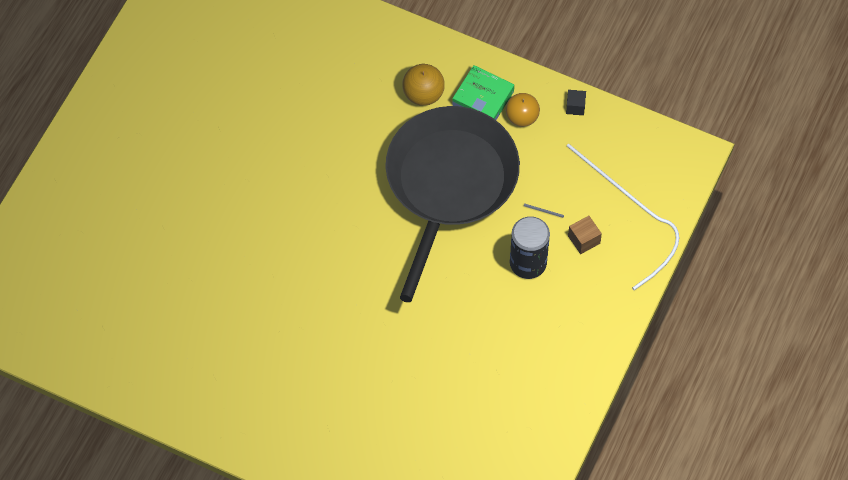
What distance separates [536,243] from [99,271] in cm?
77.6

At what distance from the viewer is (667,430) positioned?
4.826 metres

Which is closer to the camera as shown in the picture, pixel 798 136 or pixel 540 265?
pixel 540 265

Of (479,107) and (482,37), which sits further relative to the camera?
(482,37)

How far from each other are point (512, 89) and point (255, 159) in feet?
1.591

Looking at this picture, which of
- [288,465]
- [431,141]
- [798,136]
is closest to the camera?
[288,465]

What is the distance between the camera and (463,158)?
4.377m

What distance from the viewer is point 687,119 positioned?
513.9 centimetres

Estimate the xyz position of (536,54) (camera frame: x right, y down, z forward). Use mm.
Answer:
(242, -399, 5210)

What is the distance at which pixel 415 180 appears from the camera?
14.295ft

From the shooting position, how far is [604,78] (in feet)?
17.005

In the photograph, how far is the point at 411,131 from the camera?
14.352 feet

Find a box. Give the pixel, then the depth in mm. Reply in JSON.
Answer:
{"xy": [483, 92], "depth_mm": 4409}

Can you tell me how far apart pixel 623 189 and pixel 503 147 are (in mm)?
228

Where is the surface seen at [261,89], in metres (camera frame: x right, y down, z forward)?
(-0.298, -0.276, 4.445)

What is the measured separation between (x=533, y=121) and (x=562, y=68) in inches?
32.76

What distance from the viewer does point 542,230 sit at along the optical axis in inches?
164.59

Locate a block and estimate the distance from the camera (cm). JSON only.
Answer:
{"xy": [584, 234], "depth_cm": 426.7}

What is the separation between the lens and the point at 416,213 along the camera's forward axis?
428.2 centimetres
